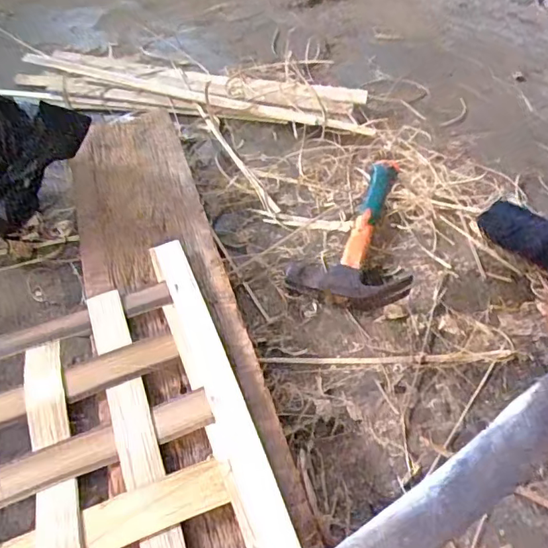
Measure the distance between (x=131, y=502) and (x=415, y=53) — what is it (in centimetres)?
78.5

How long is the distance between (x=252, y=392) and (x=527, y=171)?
18.29 inches

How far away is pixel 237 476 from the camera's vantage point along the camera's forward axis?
0.972 feet

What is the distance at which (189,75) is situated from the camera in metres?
0.691

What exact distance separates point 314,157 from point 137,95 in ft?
0.816

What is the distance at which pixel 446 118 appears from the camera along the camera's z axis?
0.686 m

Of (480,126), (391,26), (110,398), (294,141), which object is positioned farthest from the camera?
(391,26)

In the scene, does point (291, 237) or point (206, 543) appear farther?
point (291, 237)

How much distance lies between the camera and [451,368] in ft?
1.373

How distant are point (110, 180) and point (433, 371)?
338mm

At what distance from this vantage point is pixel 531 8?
1.024 m

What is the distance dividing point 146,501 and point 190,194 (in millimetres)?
269

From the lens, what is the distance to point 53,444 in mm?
318

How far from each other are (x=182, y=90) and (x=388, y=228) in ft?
1.093

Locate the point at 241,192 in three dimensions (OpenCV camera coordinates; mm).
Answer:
(-35, -87, 543)

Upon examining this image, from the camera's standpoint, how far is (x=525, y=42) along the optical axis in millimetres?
902

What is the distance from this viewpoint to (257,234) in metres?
0.512

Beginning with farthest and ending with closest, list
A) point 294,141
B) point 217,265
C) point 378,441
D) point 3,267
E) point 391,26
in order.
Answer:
point 391,26
point 294,141
point 3,267
point 217,265
point 378,441

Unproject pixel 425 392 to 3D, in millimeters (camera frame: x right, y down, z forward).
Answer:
(121, 94, 405)

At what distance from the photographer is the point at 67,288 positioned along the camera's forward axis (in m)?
0.456

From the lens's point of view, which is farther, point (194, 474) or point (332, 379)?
point (332, 379)

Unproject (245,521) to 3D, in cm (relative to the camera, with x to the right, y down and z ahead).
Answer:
(-1.6, 13.7, 28.2)

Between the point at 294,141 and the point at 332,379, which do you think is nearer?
the point at 332,379
